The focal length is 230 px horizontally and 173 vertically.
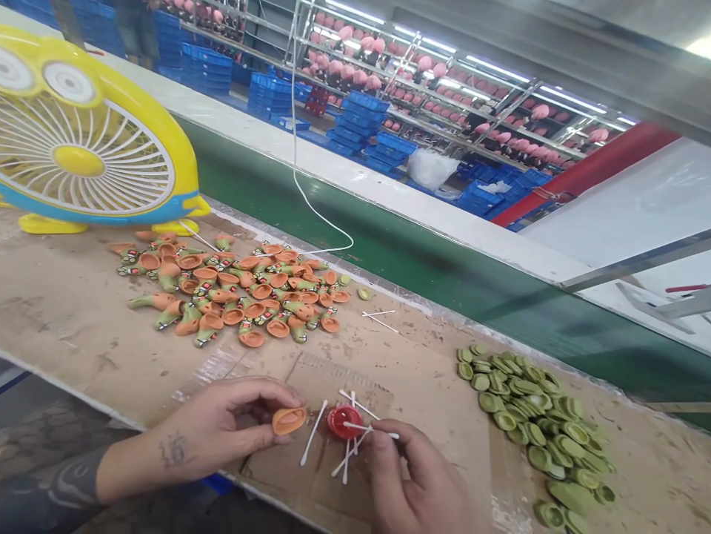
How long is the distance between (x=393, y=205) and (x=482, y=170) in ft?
18.80

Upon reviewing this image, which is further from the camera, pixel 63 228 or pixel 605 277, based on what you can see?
pixel 605 277

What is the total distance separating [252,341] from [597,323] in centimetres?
107.5

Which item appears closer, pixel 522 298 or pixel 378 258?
pixel 378 258

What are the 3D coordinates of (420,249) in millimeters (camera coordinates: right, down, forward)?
(179, -65, 713)

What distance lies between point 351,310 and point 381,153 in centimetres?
343.1

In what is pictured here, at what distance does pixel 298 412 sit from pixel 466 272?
653 mm

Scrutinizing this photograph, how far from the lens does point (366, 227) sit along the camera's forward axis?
0.68 metres

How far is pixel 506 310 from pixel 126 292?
2.682ft

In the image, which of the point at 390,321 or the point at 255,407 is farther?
the point at 390,321

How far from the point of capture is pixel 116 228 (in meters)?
0.33

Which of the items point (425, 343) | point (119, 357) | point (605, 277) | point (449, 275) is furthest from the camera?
point (605, 277)

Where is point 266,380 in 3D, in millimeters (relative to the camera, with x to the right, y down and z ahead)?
(-86, 145, 209)

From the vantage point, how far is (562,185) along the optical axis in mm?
1682

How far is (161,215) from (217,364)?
30.5 centimetres

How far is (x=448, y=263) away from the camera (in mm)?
727

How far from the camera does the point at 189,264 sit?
0.32m

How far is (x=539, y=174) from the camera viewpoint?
3464mm

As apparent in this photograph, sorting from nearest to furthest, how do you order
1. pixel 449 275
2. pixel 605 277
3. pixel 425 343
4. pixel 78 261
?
pixel 78 261 → pixel 425 343 → pixel 449 275 → pixel 605 277

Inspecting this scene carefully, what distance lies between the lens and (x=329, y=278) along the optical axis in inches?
16.89

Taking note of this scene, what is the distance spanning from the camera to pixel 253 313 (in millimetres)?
319

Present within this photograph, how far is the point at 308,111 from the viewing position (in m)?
4.05

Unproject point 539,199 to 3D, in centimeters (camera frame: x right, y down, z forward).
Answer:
(115.7, -57.2, 175.8)
